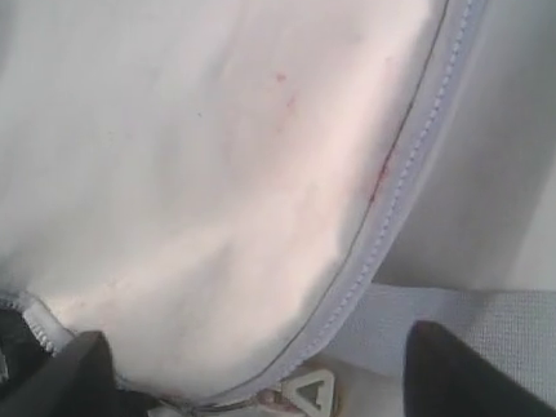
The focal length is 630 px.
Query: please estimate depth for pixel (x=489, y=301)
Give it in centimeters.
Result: about 23.4 centimeters
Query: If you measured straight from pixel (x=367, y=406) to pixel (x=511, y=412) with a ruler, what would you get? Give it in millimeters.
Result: about 196 millimeters
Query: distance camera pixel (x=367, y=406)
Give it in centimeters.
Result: about 27.3 centimeters
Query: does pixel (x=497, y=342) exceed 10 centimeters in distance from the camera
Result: yes
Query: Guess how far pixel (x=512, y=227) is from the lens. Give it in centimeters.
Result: about 23.6 centimeters
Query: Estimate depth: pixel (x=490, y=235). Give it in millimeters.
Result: about 240 millimeters
